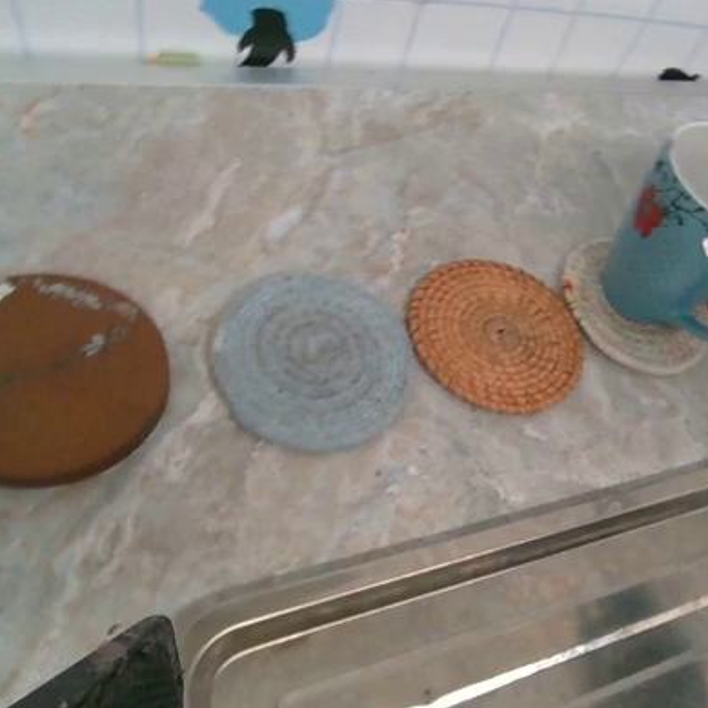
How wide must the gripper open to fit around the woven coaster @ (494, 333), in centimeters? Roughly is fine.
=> 11 centimeters
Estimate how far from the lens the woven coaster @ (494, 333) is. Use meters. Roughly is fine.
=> 0.42 meters
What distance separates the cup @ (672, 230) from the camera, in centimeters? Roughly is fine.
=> 38 centimeters
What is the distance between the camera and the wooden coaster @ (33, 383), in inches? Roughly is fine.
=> 12 inches
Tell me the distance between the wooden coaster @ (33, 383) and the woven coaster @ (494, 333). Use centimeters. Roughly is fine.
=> 24 centimeters
